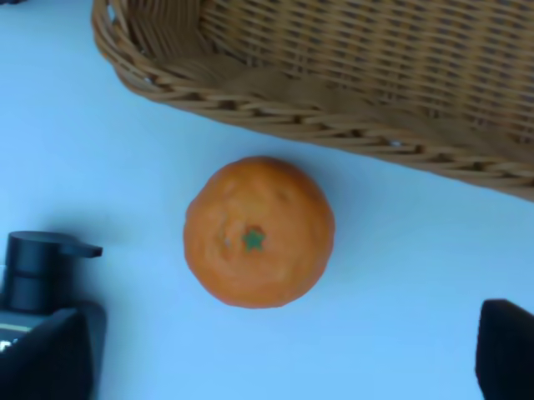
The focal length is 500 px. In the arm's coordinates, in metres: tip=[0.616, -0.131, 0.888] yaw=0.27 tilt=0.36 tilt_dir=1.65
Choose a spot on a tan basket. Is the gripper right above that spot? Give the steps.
Tan basket: pixel (335, 76)
Going straight down, the gripper lands at: (260, 262)
Gap right in the image ≈ 0.042 m
Gap up in the image ≈ 0.091 m
Image right, in the arm's axes = (cos(yaw), sin(yaw)) = (cos(0.27), sin(0.27)) = (0.964, 0.267)
Image up, in the arm's axes = (-sin(yaw), cos(yaw)) = (-0.267, 0.964)
Move = gap right * image right + gap up * image up = 0.042 * (0.964, 0.267) + 0.091 * (-0.267, 0.964) = (0.016, 0.099) m
Goal = tip + move = (0.616, -0.131) + (0.016, 0.099) = (0.632, -0.032) m
Length of the move = sqrt(0.016^2 + 0.099^2) = 0.100 m
Lined up (within 0.02 m)? 0.100 >= 0.02, so no
